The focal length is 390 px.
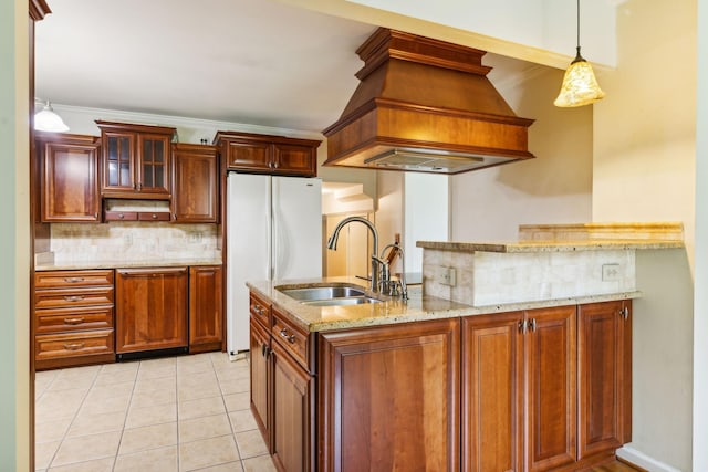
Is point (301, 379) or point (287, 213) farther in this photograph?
point (287, 213)

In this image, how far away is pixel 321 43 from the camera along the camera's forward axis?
8.85 feet

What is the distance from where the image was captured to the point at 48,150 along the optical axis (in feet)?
12.2

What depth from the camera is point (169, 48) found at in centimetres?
275

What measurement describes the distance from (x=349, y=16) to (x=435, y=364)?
1.66 metres

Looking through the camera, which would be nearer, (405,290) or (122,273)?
(405,290)

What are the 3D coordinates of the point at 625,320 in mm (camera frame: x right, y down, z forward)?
(1518, 470, 2197)

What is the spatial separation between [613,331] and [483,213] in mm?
1820

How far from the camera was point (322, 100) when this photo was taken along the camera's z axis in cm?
388

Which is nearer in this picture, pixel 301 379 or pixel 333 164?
pixel 301 379

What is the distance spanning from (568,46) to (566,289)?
1405mm

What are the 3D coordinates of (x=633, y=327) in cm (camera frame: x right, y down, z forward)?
(158, 52, 222)

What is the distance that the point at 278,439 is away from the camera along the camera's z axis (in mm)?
1993

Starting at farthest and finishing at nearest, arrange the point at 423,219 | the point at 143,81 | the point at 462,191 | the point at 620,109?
the point at 423,219 > the point at 462,191 > the point at 143,81 > the point at 620,109

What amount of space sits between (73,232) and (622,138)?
490 cm

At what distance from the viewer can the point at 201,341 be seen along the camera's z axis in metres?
4.07

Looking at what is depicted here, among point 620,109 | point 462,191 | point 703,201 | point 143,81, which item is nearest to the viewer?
point 703,201

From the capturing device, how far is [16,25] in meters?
1.12

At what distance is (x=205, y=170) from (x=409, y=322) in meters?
3.36

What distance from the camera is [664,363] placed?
2076 mm

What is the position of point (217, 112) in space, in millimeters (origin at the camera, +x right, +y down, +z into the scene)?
(-1473, -1335, 4238)

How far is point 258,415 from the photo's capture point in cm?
248

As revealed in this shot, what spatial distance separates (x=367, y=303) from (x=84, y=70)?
302 cm
